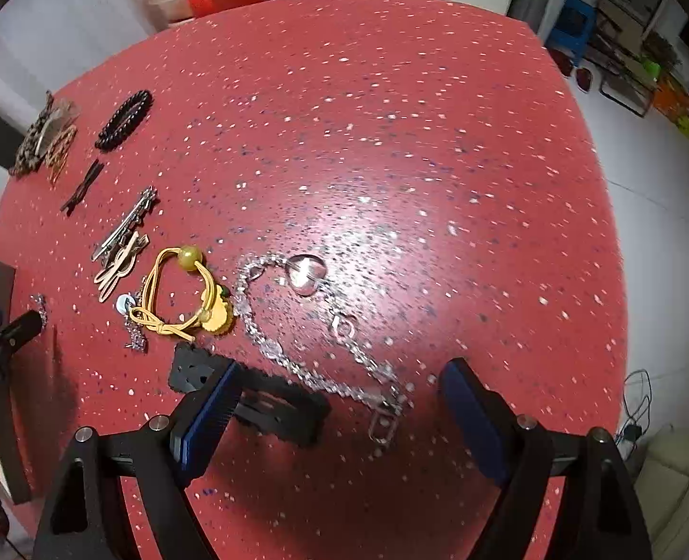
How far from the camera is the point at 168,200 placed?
0.504 ft

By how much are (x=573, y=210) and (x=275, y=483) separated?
22.9 cm

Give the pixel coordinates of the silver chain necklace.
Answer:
[302, 341]

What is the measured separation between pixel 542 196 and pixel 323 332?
0.484ft

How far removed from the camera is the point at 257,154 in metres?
0.155

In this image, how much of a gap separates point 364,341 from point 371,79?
16.7cm

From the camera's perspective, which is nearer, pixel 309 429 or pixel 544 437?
pixel 544 437

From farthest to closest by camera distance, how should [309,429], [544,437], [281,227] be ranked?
1. [281,227]
2. [309,429]
3. [544,437]

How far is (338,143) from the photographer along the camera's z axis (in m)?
0.153

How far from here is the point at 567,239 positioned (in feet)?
0.443

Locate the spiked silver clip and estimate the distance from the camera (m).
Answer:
(128, 227), 0.146 m

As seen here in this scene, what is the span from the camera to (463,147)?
14.9 cm

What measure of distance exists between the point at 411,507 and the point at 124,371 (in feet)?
0.579

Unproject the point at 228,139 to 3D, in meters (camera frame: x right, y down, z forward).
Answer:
(-0.073, -0.089, 0.160)

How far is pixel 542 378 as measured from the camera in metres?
0.121

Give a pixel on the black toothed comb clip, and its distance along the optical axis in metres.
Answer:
(273, 408), 0.119 metres

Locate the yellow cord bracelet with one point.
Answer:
(183, 298)

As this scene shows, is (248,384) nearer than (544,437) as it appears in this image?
No

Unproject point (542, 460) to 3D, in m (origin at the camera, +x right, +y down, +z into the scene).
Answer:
(0.052, 0.047, 0.053)

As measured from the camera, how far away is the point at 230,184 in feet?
0.498

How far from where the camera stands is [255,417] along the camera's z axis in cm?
11.8

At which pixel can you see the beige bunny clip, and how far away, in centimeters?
[118,265], 14.3 centimeters
